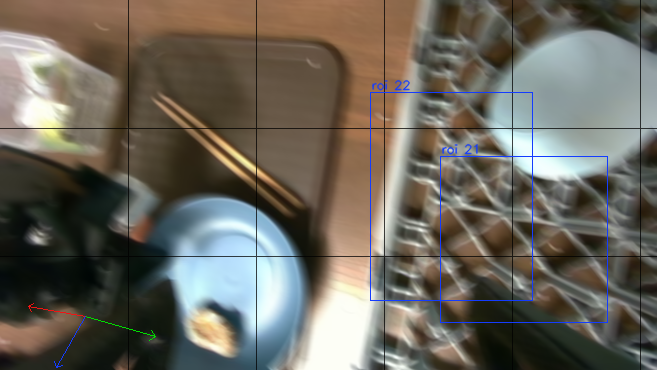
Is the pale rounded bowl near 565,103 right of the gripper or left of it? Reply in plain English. For alignment with the pale rounded bowl near 565,103, the direction of travel is right.
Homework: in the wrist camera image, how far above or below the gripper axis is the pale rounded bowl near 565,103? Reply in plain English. Aligning the fingers with the pale rounded bowl near 565,103, as seen in the wrist camera, takes a vertical move of 0.024 metres up.
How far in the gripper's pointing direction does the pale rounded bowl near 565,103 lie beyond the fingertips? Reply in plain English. The axial distance from the jaws to the pale rounded bowl near 565,103 is 0.176 metres.
